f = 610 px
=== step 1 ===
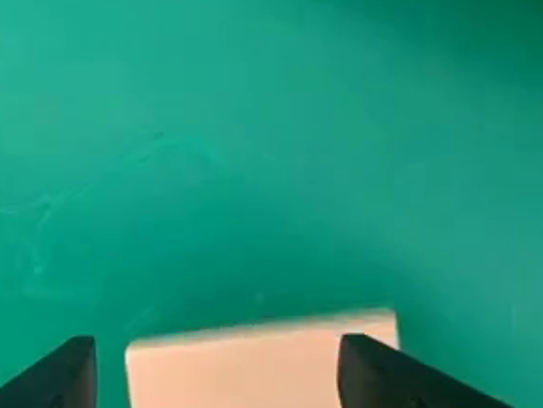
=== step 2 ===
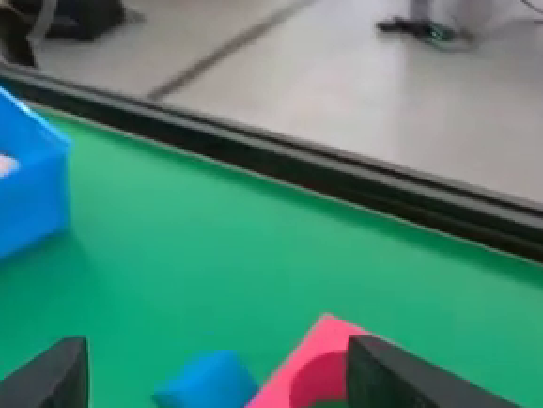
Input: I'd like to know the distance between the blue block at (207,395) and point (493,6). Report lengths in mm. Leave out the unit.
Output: 2594
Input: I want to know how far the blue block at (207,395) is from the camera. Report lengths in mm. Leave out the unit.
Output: 233
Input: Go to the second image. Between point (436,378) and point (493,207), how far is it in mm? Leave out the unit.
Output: 241
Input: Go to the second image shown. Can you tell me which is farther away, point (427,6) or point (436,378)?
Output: point (427,6)
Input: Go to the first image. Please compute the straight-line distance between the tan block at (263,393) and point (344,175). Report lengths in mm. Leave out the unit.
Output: 55
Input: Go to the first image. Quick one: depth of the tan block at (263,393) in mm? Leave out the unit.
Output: 133
